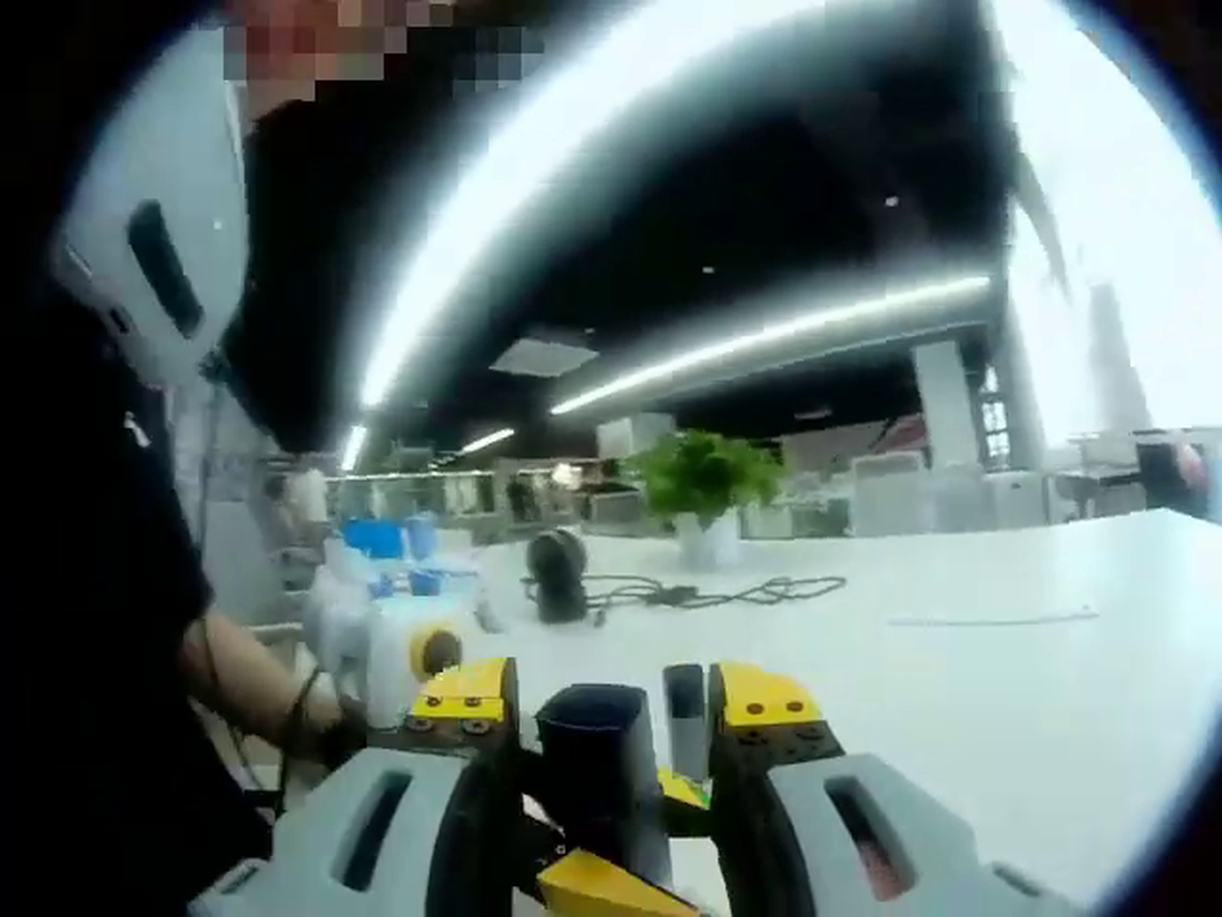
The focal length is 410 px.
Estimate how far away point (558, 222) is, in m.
2.195
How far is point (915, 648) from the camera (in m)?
0.297
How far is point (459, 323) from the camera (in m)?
3.214
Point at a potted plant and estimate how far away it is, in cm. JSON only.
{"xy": [697, 476], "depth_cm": 83.5}
